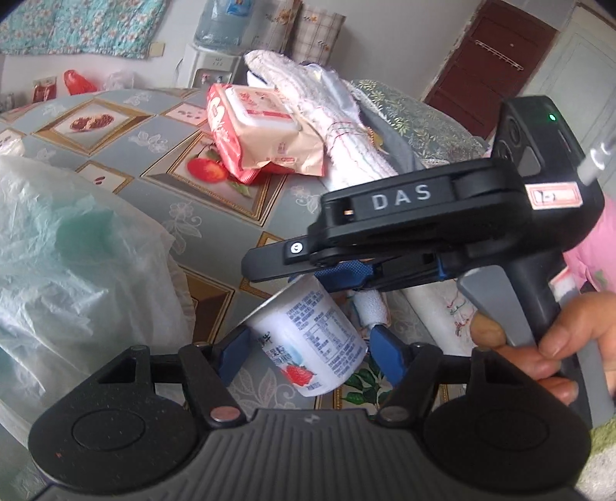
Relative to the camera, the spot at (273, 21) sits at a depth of 1190 mm.
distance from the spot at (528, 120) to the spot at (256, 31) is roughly 1731 mm
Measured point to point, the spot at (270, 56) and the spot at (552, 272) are 539 mm apart.
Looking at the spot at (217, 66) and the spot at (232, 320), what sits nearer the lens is the spot at (232, 320).
